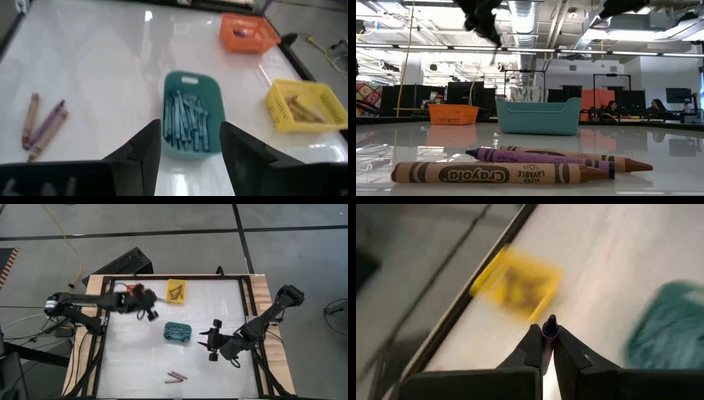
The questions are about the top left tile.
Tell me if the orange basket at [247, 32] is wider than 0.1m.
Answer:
Yes.
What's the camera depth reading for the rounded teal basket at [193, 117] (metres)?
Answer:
Approximately 0.336m.
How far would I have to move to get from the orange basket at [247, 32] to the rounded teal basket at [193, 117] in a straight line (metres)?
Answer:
I'd say 0.402m.
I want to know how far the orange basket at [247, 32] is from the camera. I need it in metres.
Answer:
I'd say 0.573m.
